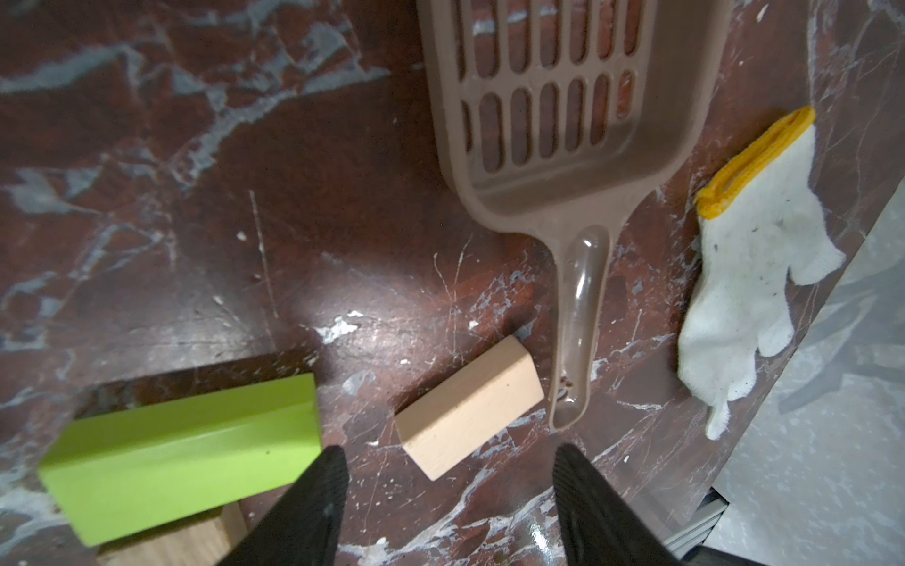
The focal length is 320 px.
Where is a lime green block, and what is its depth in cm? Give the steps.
Location: (136, 468)
Edges: (168, 402), (202, 511)
Apparent size = sqrt((202 - 168)^2 + (511 - 402)^2) = 114 px
Real size ≈ 3.2 cm
Depth = focal length * real size / apparent size = 320 * 3.2 / 114 = 9.0 cm
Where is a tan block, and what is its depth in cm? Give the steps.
Location: (473, 405)
Edges: (408, 453), (532, 360)
Apparent size = sqrt((532 - 408)^2 + (453 - 360)^2) = 155 px
Real size ≈ 5.9 cm
Depth = focal length * real size / apparent size = 320 * 5.9 / 155 = 12.2 cm
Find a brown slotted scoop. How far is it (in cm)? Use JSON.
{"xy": [554, 158], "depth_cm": 11.1}
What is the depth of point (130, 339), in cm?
8.3
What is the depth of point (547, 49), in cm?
9.6
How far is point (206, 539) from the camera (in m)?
0.10
